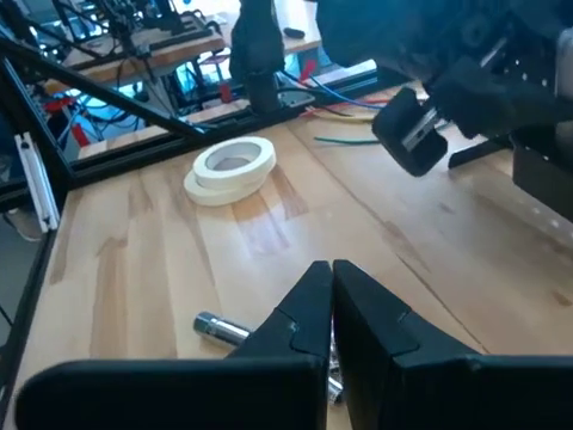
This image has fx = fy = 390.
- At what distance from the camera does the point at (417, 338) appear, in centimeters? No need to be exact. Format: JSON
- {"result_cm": 6}
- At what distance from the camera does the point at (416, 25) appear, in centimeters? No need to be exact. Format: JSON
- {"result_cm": 29}
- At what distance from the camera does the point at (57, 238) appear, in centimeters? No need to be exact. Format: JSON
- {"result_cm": 54}
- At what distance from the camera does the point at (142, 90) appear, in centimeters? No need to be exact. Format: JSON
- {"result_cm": 185}
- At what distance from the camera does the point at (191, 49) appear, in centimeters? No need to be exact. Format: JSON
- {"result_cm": 176}
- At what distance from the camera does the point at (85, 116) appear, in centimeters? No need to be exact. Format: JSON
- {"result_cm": 190}
